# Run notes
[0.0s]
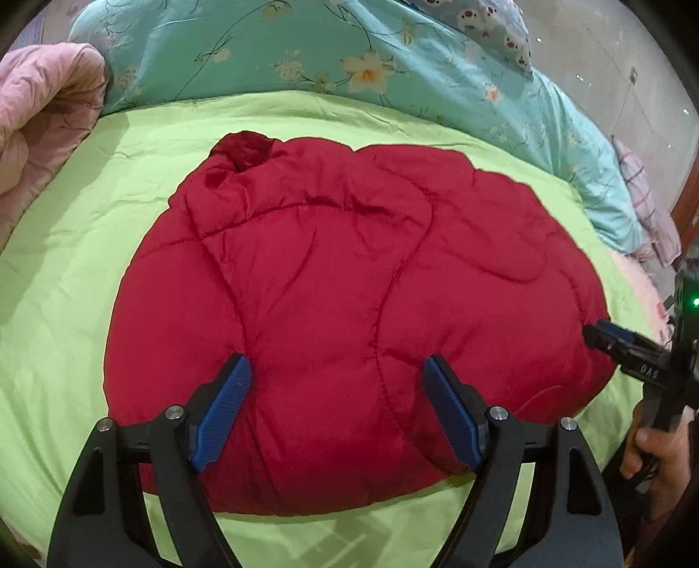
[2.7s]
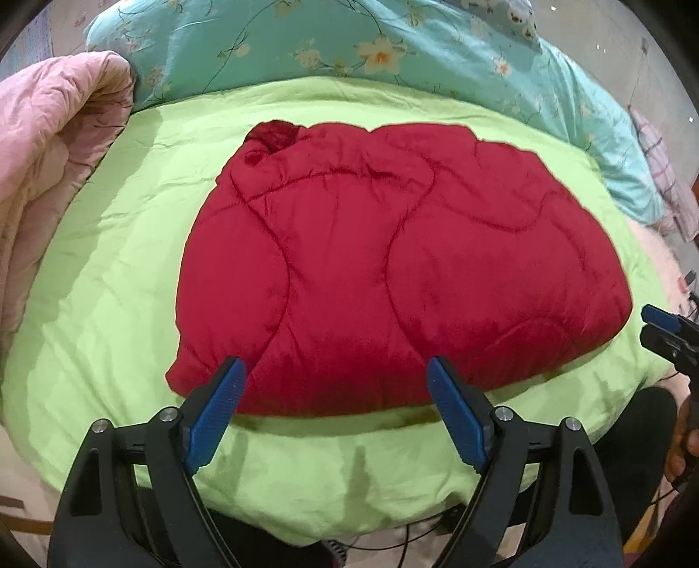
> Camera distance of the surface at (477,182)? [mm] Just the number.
212
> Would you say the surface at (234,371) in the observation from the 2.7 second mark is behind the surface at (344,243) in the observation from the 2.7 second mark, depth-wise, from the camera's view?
No.
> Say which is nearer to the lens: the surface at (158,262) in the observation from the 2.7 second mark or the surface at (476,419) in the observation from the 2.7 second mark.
surface at (476,419) in the observation from the 2.7 second mark
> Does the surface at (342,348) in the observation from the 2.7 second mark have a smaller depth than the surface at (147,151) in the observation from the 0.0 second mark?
Yes.
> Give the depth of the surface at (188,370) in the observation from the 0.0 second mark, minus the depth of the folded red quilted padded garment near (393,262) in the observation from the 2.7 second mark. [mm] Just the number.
-67
